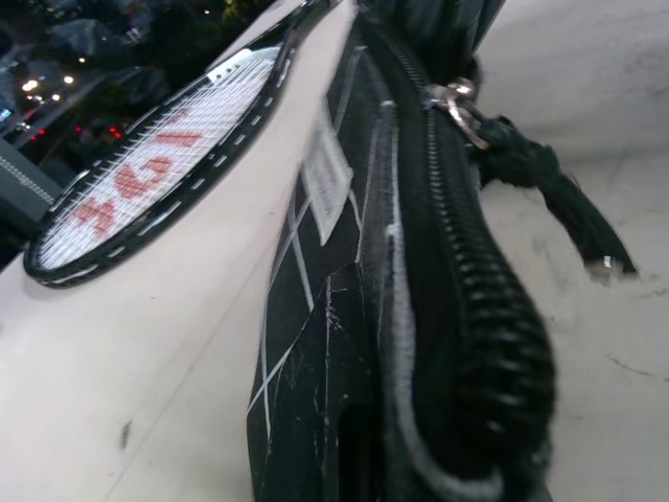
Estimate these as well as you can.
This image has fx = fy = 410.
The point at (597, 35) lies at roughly 9.3in from the camera.
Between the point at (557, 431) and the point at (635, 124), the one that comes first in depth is the point at (557, 431).
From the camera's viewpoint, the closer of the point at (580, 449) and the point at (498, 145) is the point at (498, 145).
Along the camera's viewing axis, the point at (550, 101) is 8.6in out.
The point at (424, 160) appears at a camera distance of 2.9in.
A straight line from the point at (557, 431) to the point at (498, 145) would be 3.8in long.
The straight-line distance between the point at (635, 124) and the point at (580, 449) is 5.8in.
